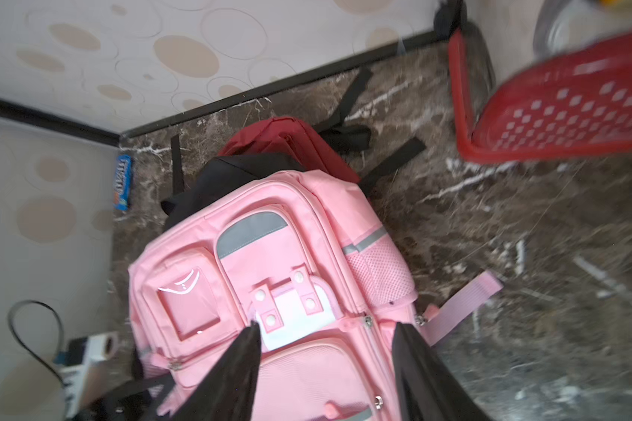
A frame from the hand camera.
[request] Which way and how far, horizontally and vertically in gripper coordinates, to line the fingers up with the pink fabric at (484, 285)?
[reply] Right by 203 mm, down by 157 mm.
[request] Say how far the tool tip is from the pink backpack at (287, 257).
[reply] 213 mm.
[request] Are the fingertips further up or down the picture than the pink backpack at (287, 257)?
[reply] Down.
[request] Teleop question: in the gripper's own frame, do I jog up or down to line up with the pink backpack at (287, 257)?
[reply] Down.
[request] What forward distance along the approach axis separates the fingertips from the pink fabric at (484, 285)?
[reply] 183 mm.
